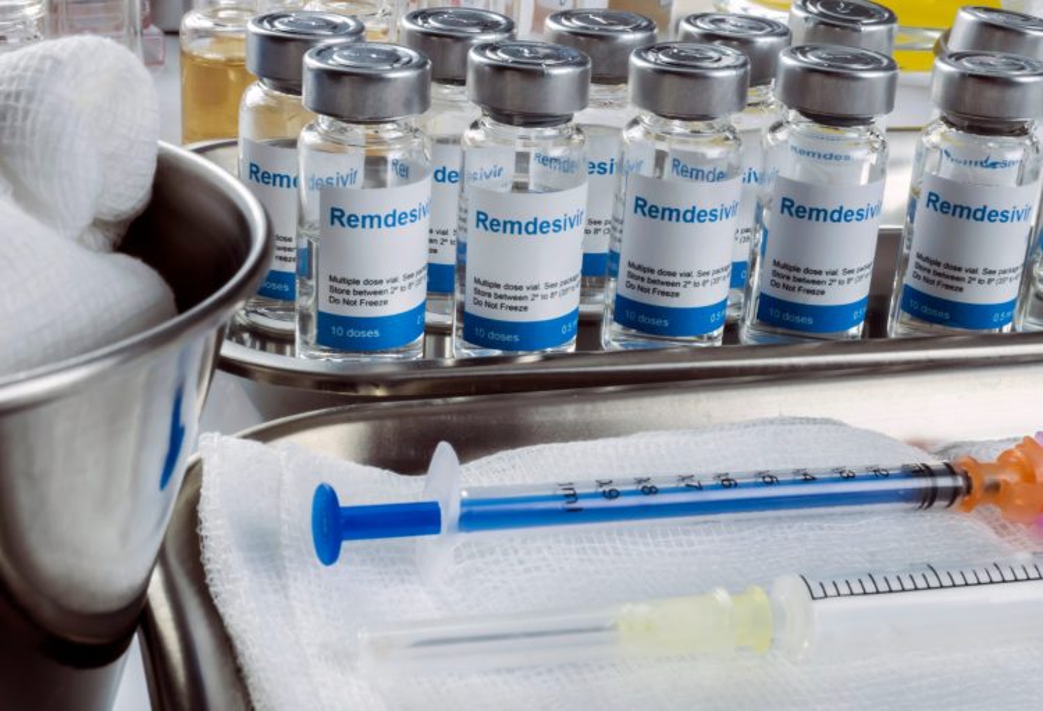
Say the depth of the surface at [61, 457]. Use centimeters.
25.0
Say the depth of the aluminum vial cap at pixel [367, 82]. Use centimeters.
34.7
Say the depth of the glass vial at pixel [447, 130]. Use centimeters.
39.5
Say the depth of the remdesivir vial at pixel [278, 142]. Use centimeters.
38.1
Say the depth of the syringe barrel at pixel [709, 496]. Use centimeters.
32.7
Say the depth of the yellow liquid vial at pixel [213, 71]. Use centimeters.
43.0
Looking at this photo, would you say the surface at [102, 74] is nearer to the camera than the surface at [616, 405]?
Yes.
